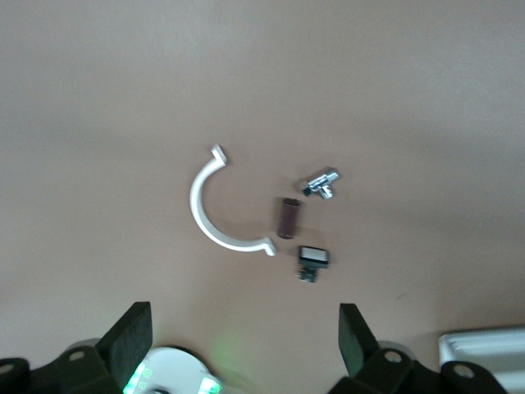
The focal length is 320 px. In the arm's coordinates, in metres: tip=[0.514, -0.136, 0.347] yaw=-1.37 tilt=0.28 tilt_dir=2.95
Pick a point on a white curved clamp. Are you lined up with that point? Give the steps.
White curved clamp: pixel (263, 244)
Spot straight below the gripper: (282, 163)
Error right in the picture: about -0.030 m
Error up in the picture: about -0.135 m
Picture right, in the arm's axes = (cos(yaw), sin(yaw)) = (cos(-1.37), sin(-1.37)) = (0.199, -0.980)
Picture up, in the arm's axes = (-sin(yaw), cos(yaw)) = (0.980, 0.199)
Move = error right * picture right + error up * picture up = -0.030 * (0.199, -0.980) + (-0.135) * (0.980, 0.199) = (-0.138, 0.003) m
Target = tip + move = (0.514, -0.136) + (-0.138, 0.003) = (0.376, -0.133) m
Length of the move = sqrt((-0.138)^2 + 0.003^2) = 0.138 m
Lined up (within 0.02 m)? 0.138 >= 0.02, so no
